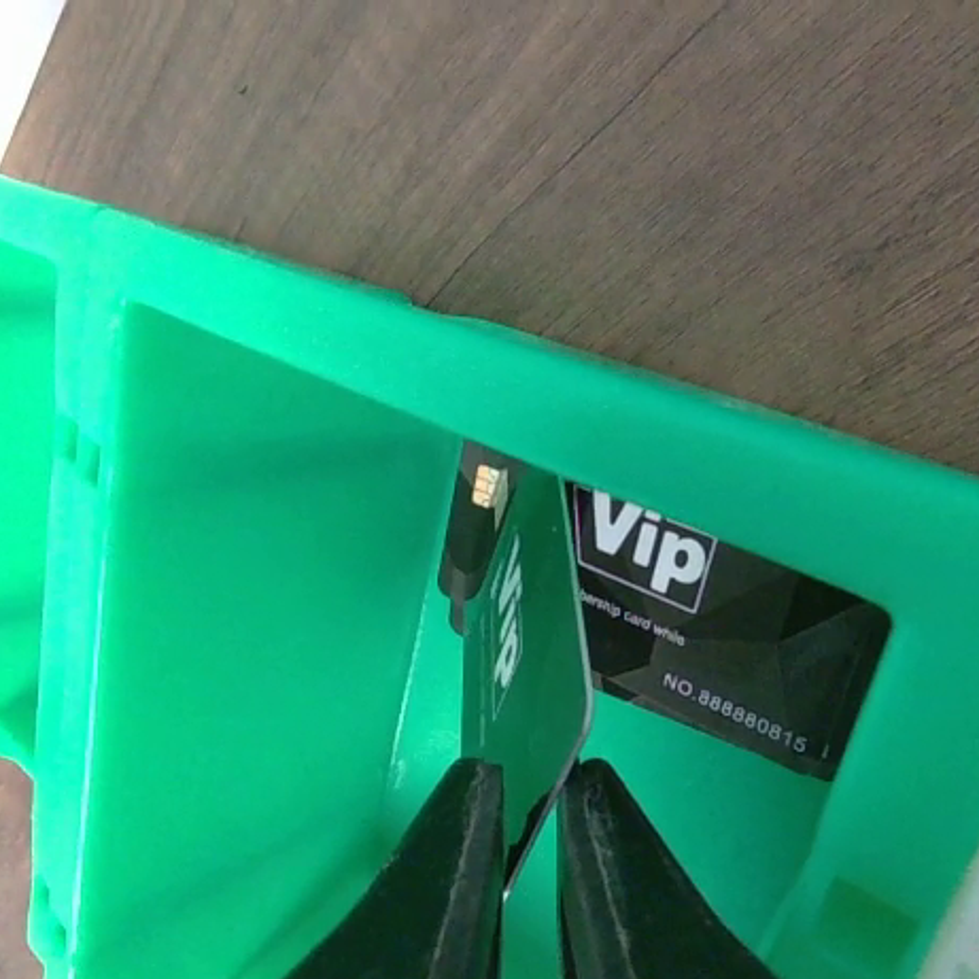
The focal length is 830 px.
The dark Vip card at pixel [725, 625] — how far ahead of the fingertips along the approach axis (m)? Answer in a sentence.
The forward offset of the dark Vip card at pixel [725, 625] from the gripper's fingertips along the gripper's pointing direction is 0.052 meters.
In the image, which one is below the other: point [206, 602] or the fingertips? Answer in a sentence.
The fingertips appear below point [206, 602] in the image.
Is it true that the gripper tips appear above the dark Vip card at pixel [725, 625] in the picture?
No.
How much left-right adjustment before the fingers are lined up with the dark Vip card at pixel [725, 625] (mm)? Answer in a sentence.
I need to move sideways to line up with the dark Vip card at pixel [725, 625], and the move is 34 millimeters to the right.
